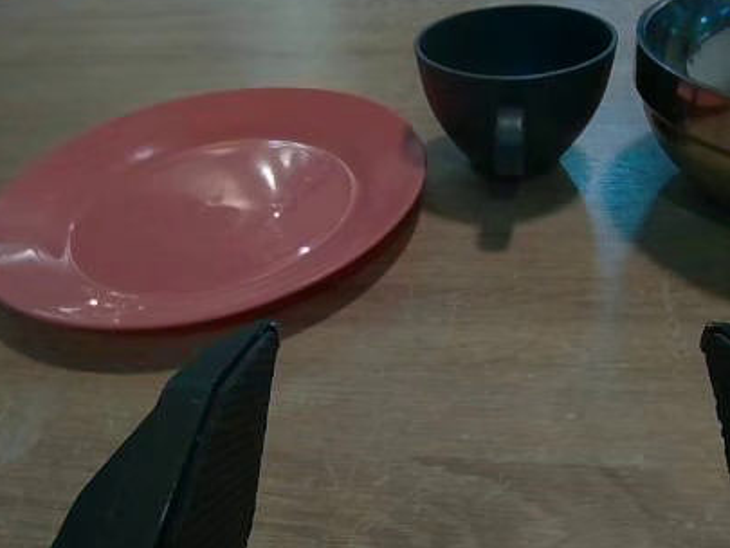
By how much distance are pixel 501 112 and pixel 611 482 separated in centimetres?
16.0

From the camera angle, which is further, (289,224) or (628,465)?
(289,224)

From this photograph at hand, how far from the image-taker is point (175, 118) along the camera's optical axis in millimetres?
419

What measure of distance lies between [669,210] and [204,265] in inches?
8.15

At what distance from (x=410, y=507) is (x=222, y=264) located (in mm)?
144

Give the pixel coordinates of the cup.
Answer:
[516, 82]

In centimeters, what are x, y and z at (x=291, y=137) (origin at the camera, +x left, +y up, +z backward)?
(3.9, 7.3, -39.8)

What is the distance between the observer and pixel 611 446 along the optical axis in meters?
0.227

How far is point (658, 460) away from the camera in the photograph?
221mm

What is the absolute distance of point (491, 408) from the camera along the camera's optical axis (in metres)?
0.245

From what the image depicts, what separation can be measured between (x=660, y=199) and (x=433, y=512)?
7.57 inches

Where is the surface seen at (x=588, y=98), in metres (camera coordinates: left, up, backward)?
(-0.098, 0.077, -0.316)

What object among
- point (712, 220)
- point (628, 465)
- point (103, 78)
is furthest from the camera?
point (103, 78)

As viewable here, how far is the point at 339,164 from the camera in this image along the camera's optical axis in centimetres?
37.2

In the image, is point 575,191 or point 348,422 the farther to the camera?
point 575,191

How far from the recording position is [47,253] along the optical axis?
332mm

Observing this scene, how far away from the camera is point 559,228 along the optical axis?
32.1cm

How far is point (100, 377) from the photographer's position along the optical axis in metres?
0.283
